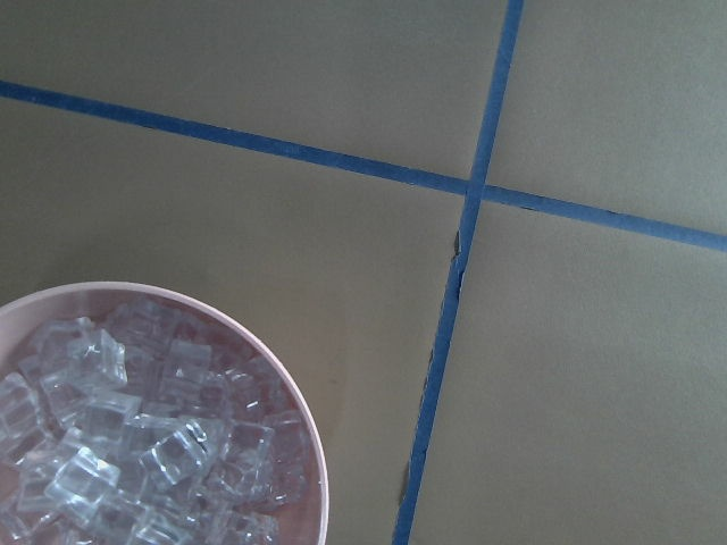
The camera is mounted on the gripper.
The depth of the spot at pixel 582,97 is 34.1 cm.
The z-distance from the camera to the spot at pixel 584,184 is 34.0 cm.
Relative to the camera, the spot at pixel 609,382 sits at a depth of 34.0 cm.
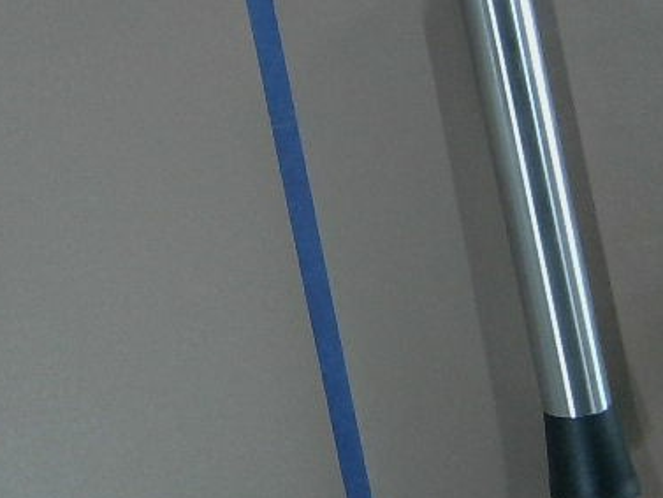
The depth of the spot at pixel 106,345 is 31.1 cm.
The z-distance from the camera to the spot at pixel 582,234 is 31.4 cm.
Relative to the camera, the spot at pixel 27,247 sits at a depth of 30.4 cm.
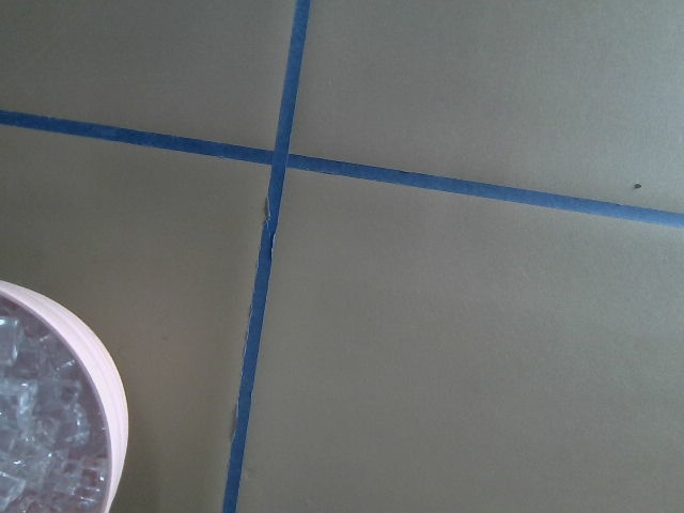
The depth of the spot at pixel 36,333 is 29.2 cm.
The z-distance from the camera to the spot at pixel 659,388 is 37.1 cm.
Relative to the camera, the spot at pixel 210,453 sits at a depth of 36.2 cm.
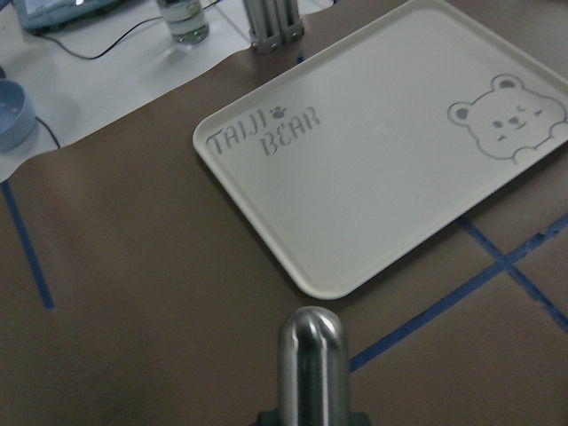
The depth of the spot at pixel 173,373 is 37.7 cm.
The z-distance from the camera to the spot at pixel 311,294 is 39.4 cm.
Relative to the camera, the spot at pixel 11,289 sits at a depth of 43.8 cm.
